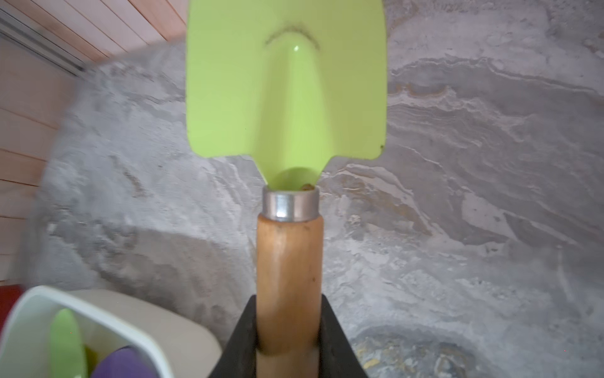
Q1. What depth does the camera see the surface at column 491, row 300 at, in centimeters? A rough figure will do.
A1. 14 cm from the camera.

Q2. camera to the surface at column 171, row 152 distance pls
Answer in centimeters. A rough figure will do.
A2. It's roughly 29 cm from the lens.

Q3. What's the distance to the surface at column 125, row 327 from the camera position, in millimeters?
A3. Around 154 mm.

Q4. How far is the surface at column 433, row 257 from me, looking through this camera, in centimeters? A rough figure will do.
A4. 15 cm from the camera.

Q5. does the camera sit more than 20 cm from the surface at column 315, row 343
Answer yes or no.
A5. No.

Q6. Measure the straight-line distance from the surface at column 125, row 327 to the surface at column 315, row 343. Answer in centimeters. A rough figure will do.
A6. I'd say 16 cm.

